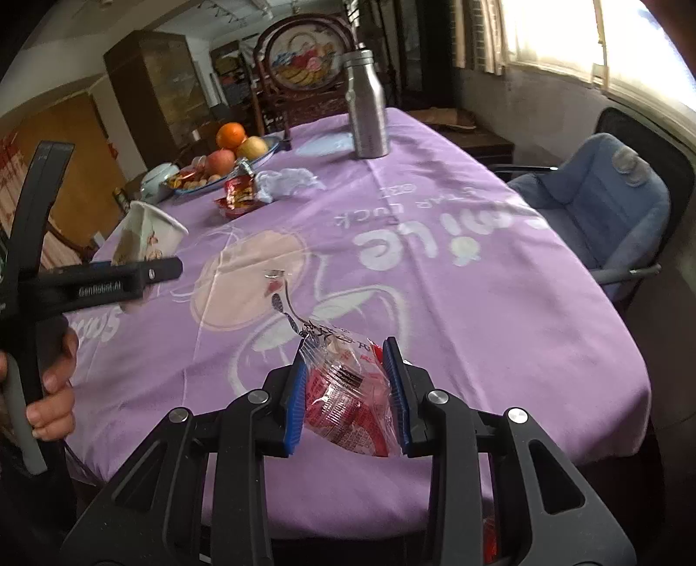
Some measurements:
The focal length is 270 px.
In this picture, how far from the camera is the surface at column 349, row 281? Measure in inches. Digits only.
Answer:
10.3
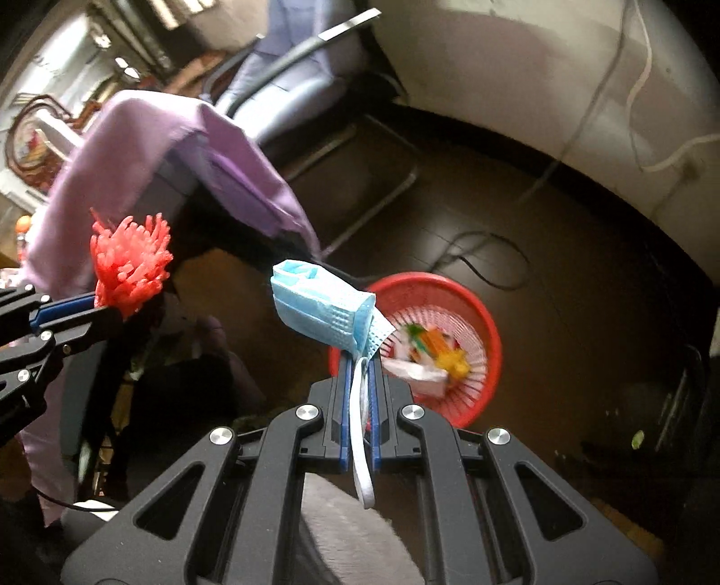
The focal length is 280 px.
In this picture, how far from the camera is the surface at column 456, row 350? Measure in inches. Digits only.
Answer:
17.0
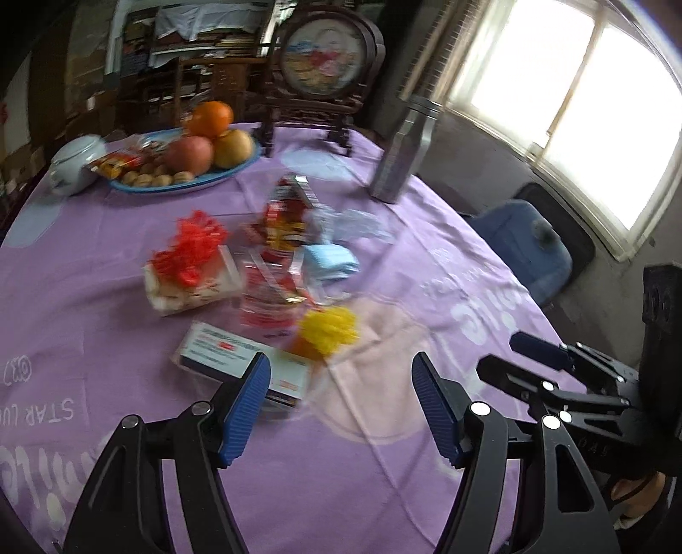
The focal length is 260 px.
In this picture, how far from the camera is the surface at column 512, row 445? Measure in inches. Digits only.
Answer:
2.4
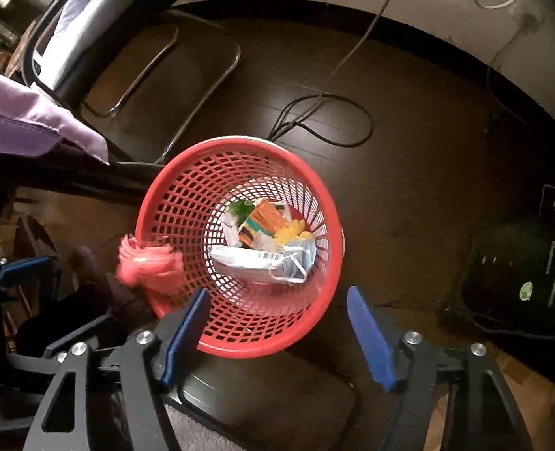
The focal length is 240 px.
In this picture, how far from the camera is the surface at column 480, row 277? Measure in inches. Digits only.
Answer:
16.6
